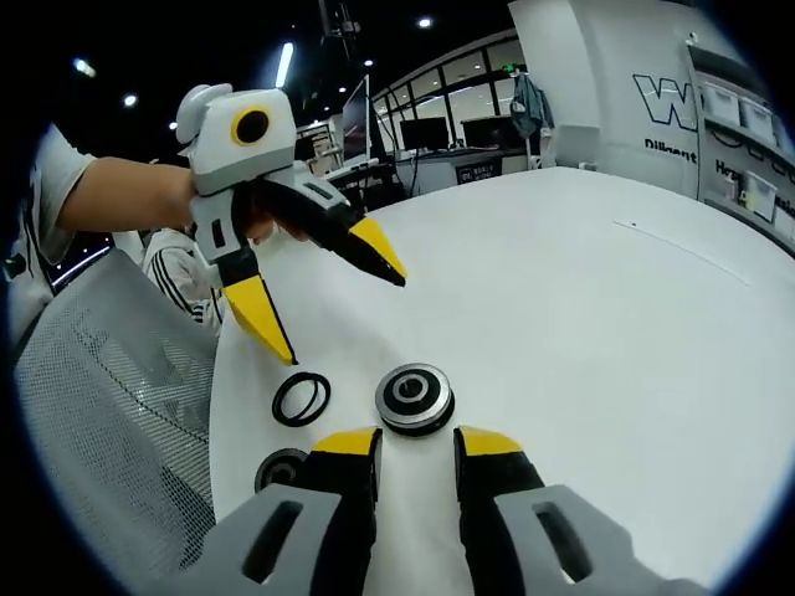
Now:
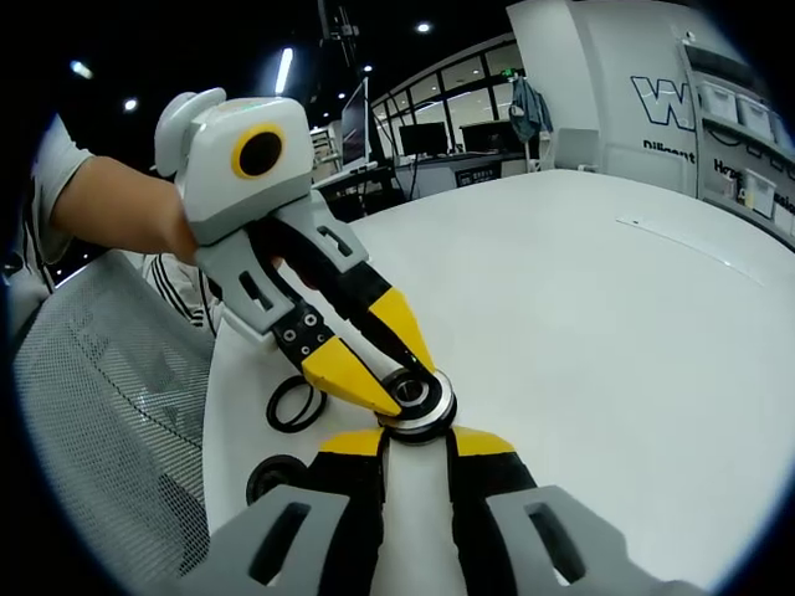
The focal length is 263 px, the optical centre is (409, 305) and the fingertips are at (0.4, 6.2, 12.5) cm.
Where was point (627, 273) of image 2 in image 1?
[623, 276]
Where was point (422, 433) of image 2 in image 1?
[421, 428]
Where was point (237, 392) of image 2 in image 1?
[243, 387]
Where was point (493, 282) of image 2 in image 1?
[492, 282]
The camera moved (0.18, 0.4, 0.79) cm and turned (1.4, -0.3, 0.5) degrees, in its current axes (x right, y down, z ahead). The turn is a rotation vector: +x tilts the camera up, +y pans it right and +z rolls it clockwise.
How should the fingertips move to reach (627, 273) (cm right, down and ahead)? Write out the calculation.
Same point in image 1: (623, 276)
Lens distortion: too large to triangulate
Depth ≈ 19.3 cm
Right of the camera ≈ 21.7 cm
Down from the camera ≈ -3.1 cm
From the fingertips = (right, down, depth) - fingertips = (21.7, -3.1, 19.3) - (0.4, 6.2, 12.5) = (21.3, -9.3, 6.8) cm
Between the fingers? no
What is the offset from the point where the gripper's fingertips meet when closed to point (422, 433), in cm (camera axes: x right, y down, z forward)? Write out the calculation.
Same point in image 1: (421, 428)
Lens distortion: small
Corrected for the turn = (421, 428) rotated by (-1.4, 0.3, -0.5) degrees = (424, 436)
Parallax in y = 436 - 433 = 3 px, too small to triangulate
Depth ≈ 11.6 cm
Right of the camera ≈ 0.6 cm
Down from the camera ≈ 6.2 cm
From the fingertips = (right, down, depth) - fingertips = (0.6, 6.2, 11.6) - (0.4, 6.2, 12.5) = (0.2, 0.0, -0.9) cm
Between the fingers? yes
